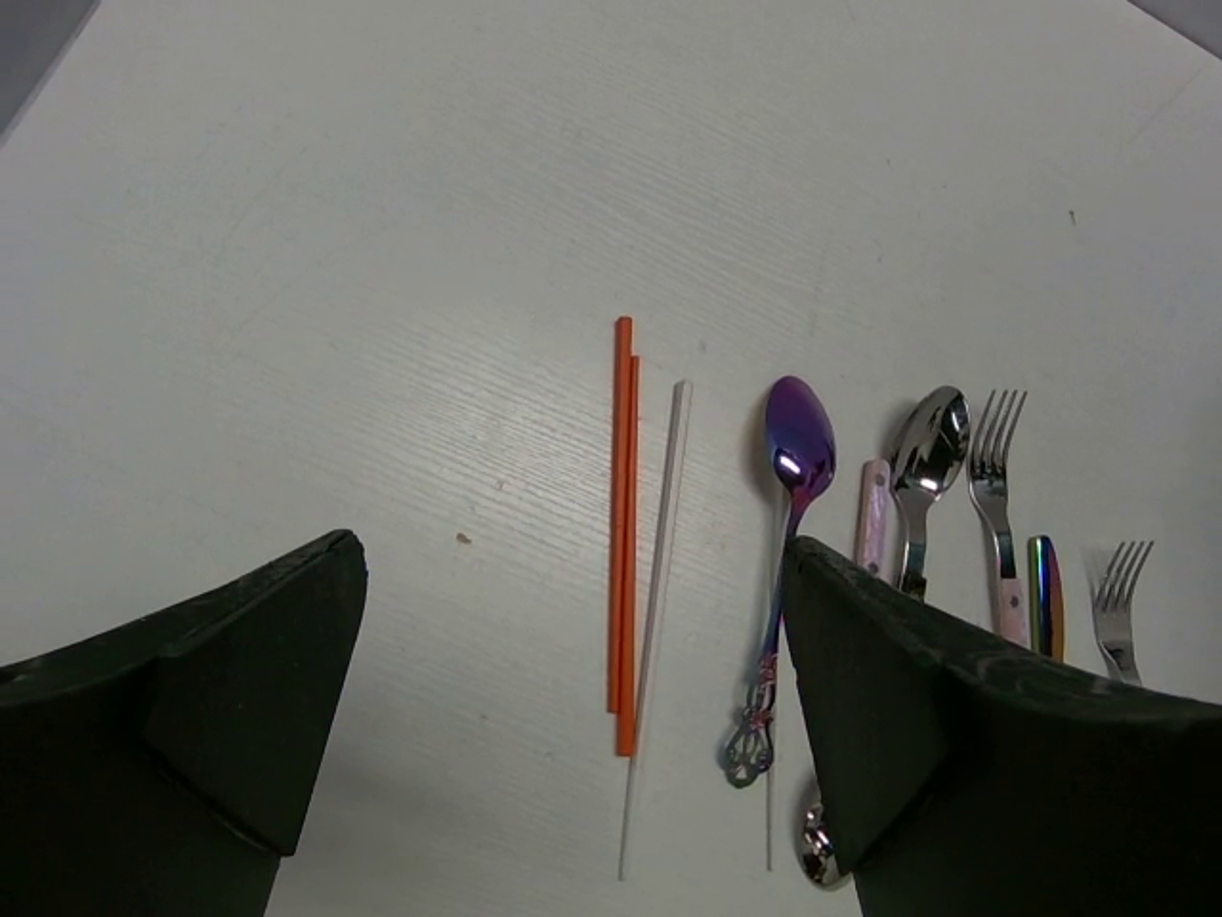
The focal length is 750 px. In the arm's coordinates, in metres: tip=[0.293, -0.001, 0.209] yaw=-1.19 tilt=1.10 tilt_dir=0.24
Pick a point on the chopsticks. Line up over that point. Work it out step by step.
Chopsticks: at (625, 537)
Spot straight below the gripper: (472, 584)
Error right in the picture ≈ 0.070 m
Error up in the picture ≈ 0.022 m
Picture right, in the arm's axes = (cos(yaw), sin(yaw)) = (cos(-1.19), sin(-1.19)) = (0.372, -0.928)
Picture up, in the arm's axes = (-sin(yaw), cos(yaw)) = (0.928, 0.372)
Move = error right × picture right + error up × picture up = 0.070 × (0.372, -0.928) + 0.022 × (0.928, 0.372) = (0.046, -0.057) m
New position = tip + move = (0.293, -0.001) + (0.046, -0.057) = (0.339, -0.058) m
Distance to move = √(0.046² + (-0.057)²) = 0.073 m
Lined up already (within 0.02 m)? 0.073 ≥ 0.02, so no
